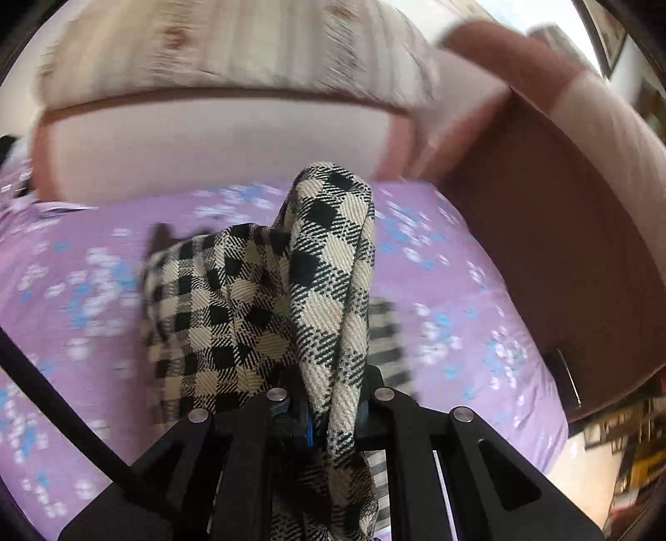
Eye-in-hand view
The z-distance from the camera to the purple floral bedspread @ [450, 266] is 16.7 in.
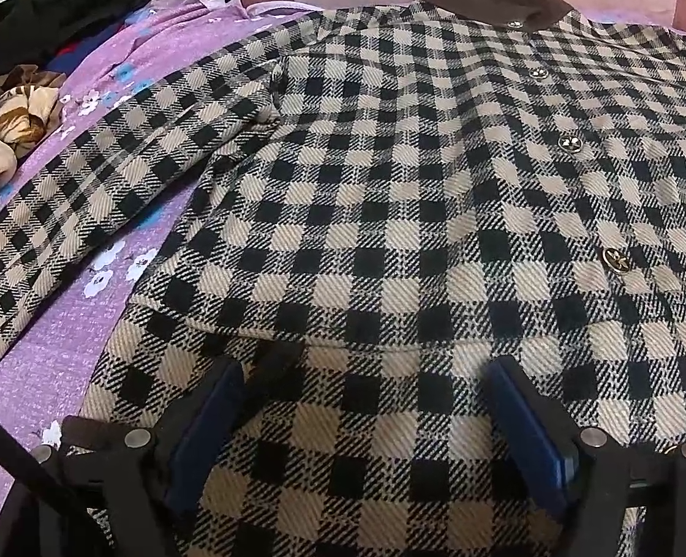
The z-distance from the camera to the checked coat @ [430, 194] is 6.4 in.
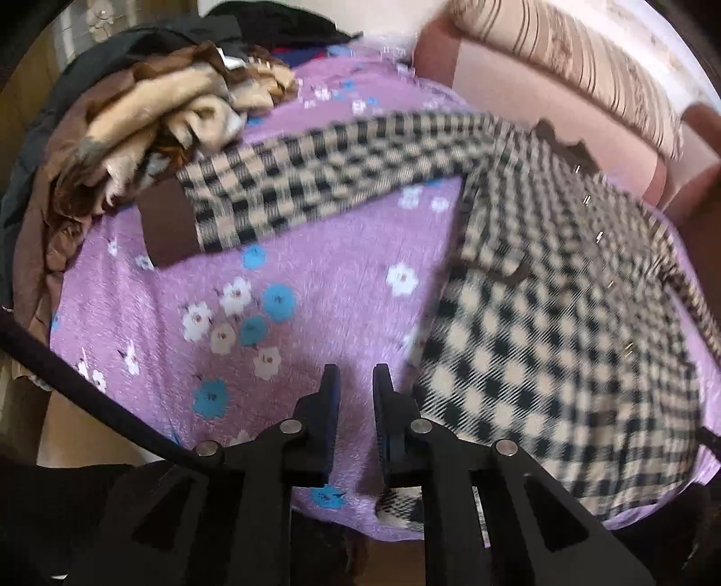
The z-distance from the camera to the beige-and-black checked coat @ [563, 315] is 7.3 in.
